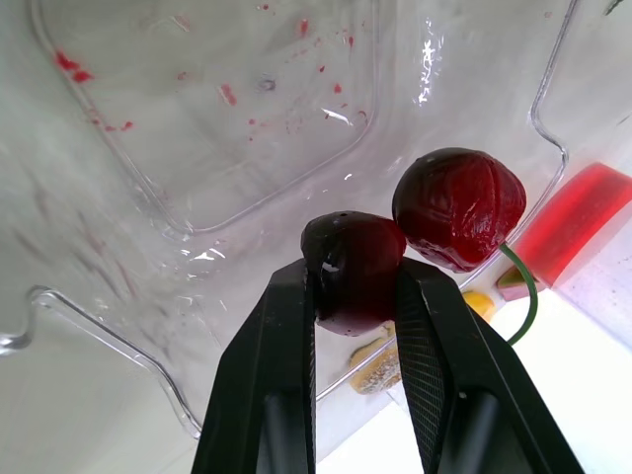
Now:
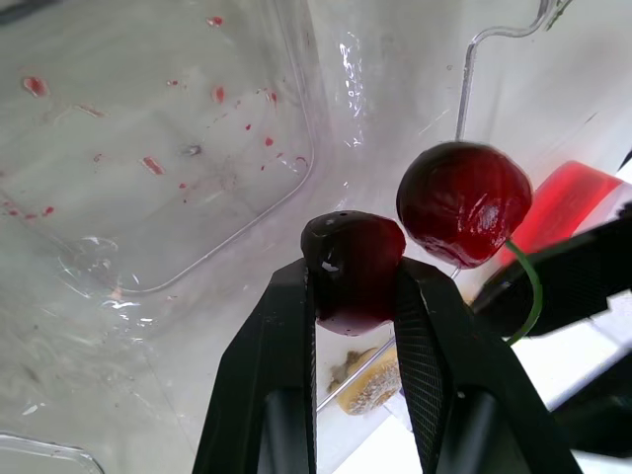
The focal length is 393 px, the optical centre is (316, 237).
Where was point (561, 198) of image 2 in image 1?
[584, 199]
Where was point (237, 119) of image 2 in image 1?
[314, 59]
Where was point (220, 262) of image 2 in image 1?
[271, 210]
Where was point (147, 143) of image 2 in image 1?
[228, 69]
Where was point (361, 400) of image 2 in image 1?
[374, 379]
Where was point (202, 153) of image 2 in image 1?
[276, 90]
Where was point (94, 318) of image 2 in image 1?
[148, 250]
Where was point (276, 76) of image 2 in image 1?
[356, 19]
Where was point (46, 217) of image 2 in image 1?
[124, 132]
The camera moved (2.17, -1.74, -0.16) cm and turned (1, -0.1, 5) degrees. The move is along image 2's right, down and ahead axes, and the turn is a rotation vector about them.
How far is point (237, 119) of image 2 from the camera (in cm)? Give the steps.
Match in image 1: (314, 59)
Lens distortion: small
Without the rotation = (314, 59) rotated by (-1, 0.1, -5) degrees = (300, 68)
Parallax in x = 300 - 237 = 63 px
Pixels from centre = 300 - 316 = -16 px
Depth = (focal length × move right - pixels from centre × move ahead) / parallax = (393 × 2.17 - (-16) × (-0.16)) / 63 = (852.81 - 2.56) / 63 = 850.25 / 63 = 13.5 cm
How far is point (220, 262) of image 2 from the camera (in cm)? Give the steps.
Match in image 1: (271, 210)
Lens distortion: small
Without the rotation = (271, 210) rotated by (-1, 0.1, -5) degrees = (270, 221)
Parallax in x = 270 - 220 = 50 px
Pixels from centre = 270 - 316 = -46 px
Depth = (focal length × move right - pixels from centre × move ahead) / parallax = (393 × 2.17 - (-46) × (-0.16)) / 50 = (852.81 - 7.36) / 50 = 845.45 / 50 = 16.9 cm
